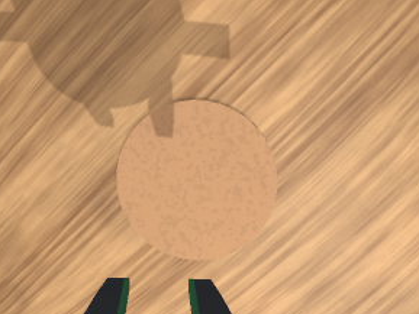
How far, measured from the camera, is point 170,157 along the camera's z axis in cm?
25.4

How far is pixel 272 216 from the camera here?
0.256m

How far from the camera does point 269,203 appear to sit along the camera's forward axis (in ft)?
0.824

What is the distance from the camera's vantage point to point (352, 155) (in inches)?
9.70

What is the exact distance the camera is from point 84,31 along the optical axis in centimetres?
25.5
